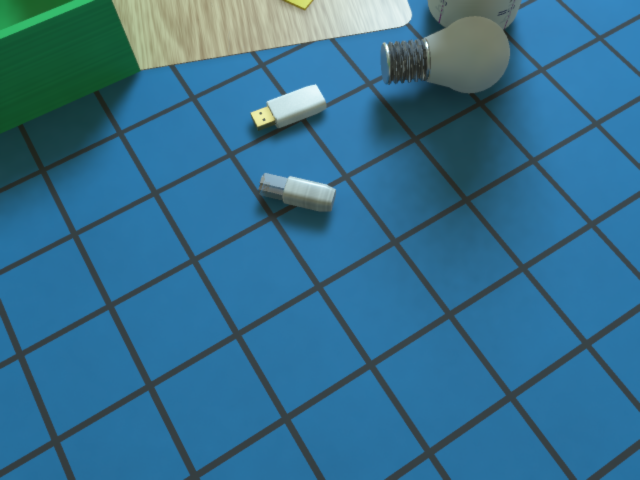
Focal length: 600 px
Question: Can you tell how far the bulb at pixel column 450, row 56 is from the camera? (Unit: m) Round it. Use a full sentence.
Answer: The distance from the camera to the bulb at pixel column 450, row 56 comes out to 0.35 m.

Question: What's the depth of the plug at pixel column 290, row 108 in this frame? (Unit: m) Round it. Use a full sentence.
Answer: The estimated depth of the plug at pixel column 290, row 108 from the camera is 0.37 m.

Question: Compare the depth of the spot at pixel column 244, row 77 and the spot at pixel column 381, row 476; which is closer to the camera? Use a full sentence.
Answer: For the spot at pixel column 244, row 77 versus the spot at pixel column 381, row 476, closer to the camera is the spot at pixel column 381, row 476.

